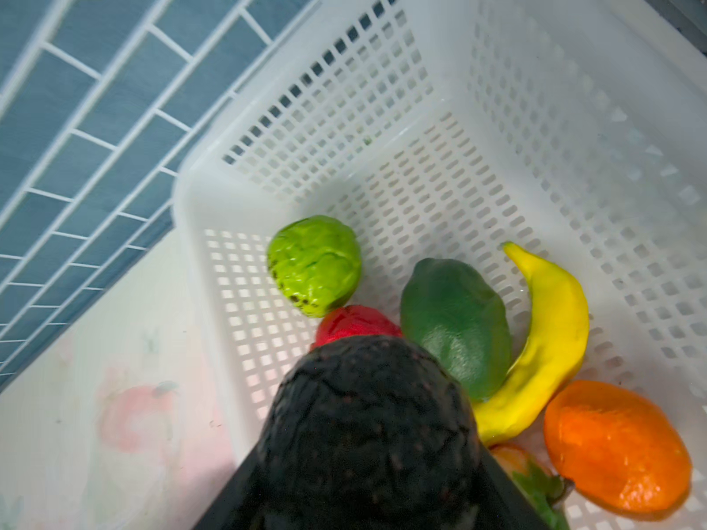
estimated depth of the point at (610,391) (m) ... 0.155
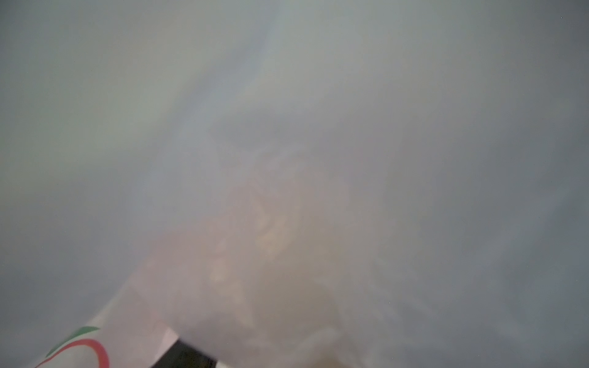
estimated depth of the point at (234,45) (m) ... 0.184
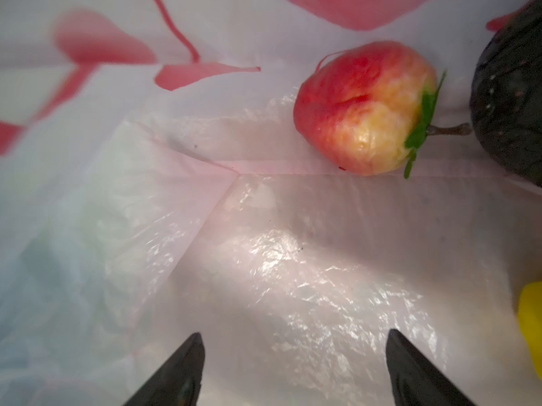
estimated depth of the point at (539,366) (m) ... 0.106
